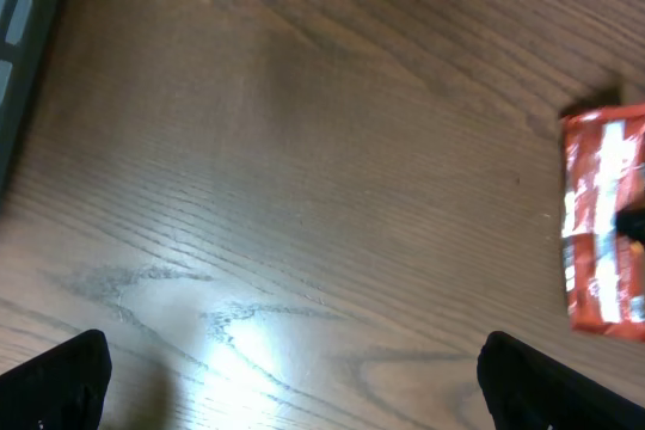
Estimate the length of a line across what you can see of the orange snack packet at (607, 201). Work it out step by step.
Real size ≈ 17.2 cm
Opposite edges: (603, 333), (610, 108)
Size in pixels = √((610 − 603)² + (333 − 108)²) = 225 px
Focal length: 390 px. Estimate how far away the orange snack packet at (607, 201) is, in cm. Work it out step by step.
Distance = focal length × real size / size in pixels = 390 × 17.2 / 225 = 29.8 cm
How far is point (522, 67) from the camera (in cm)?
27.8
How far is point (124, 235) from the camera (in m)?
0.282
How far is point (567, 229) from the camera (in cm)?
30.2
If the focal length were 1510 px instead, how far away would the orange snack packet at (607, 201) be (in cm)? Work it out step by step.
Distance = focal length × real size / size in pixels = 1510 × 17.2 / 225 = 115.4 cm
